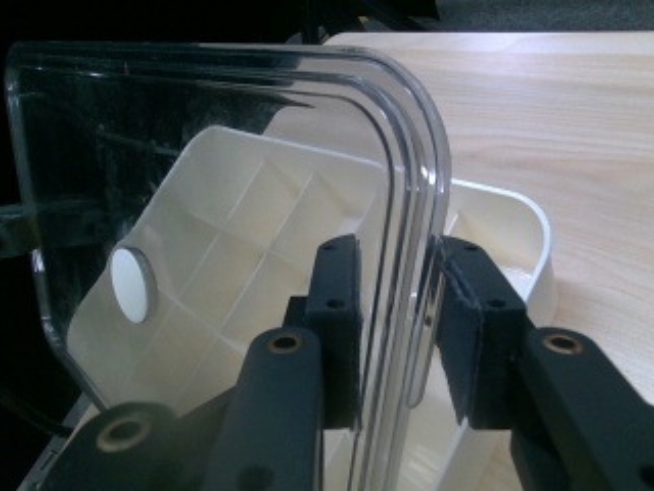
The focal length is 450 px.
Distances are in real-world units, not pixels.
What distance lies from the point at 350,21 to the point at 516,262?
4.348 ft

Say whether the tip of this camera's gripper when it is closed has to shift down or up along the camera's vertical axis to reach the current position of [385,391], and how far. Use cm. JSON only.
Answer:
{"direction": "down", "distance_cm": 2.6}

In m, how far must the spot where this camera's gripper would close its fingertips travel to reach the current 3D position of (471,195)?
0.116

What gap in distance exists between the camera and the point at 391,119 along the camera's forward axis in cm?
9.2

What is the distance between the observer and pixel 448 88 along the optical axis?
0.342 meters

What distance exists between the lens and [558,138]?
10.77 inches

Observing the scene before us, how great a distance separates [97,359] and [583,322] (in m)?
0.304

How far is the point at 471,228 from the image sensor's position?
0.241 meters

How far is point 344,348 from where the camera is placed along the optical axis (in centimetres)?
7.6

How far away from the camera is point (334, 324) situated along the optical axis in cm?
7.5

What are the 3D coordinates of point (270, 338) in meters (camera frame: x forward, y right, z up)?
(0.072, -0.009, -0.015)

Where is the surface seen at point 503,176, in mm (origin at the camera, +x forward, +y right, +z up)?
(284, 116, 45)

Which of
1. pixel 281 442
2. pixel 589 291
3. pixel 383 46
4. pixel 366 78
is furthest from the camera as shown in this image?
pixel 383 46

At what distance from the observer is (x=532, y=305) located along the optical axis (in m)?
0.182

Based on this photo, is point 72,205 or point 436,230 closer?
point 436,230

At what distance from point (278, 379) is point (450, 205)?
19.0 cm

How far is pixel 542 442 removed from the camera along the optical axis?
6.3cm

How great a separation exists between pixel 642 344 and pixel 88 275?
33.9cm

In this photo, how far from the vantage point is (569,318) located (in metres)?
0.226

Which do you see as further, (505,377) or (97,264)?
(97,264)

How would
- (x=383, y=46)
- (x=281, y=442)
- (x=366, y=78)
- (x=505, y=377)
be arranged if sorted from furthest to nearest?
(x=383, y=46)
(x=366, y=78)
(x=505, y=377)
(x=281, y=442)

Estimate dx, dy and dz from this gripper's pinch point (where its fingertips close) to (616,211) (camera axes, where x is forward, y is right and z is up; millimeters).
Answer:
(124, 145, 25)

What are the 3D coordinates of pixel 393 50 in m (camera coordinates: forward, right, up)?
(0.399, 0.061, 0.178)

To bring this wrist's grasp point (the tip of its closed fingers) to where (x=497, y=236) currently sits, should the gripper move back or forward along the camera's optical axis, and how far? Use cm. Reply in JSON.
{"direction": "forward", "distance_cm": 12.2}

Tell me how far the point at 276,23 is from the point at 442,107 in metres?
1.207

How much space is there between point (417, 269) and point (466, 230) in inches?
6.26

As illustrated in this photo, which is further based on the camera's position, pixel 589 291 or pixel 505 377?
pixel 589 291
